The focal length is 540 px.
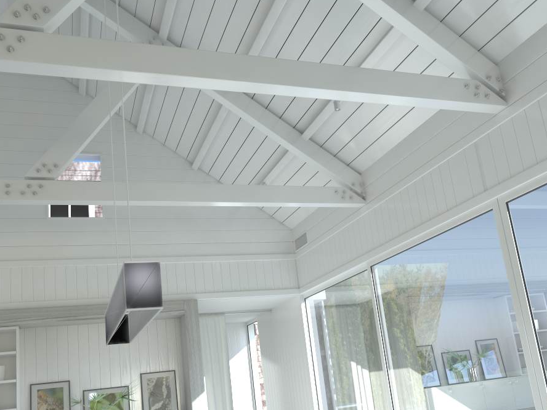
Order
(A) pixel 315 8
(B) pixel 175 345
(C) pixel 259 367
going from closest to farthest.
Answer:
1. (A) pixel 315 8
2. (B) pixel 175 345
3. (C) pixel 259 367

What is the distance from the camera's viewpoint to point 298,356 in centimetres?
839

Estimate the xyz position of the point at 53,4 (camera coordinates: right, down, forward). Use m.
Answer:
(-1.34, -1.21, 3.43)

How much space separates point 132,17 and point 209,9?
3.63 feet

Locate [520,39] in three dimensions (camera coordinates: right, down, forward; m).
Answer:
(1.92, -1.28, 4.40)

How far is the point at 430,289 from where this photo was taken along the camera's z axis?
5.41 m

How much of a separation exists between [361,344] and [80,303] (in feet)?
12.4

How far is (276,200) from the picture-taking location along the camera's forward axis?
615cm

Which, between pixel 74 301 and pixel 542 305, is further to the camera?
pixel 74 301

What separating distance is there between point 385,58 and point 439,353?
2.86 metres

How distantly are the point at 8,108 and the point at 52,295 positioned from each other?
275cm

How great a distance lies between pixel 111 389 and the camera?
287 inches

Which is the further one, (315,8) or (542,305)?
(315,8)

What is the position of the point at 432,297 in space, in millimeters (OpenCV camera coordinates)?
(1588, 928, 5382)

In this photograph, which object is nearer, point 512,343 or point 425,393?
point 512,343

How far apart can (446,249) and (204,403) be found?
4.02 metres

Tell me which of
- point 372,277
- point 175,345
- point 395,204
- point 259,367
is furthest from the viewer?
point 259,367

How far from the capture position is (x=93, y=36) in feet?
23.2

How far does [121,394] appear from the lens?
7291mm

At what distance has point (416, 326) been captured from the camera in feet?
18.4

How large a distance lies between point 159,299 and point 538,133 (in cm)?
310

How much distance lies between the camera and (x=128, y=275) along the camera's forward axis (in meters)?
3.01

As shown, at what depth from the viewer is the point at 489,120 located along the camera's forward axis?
4.69m
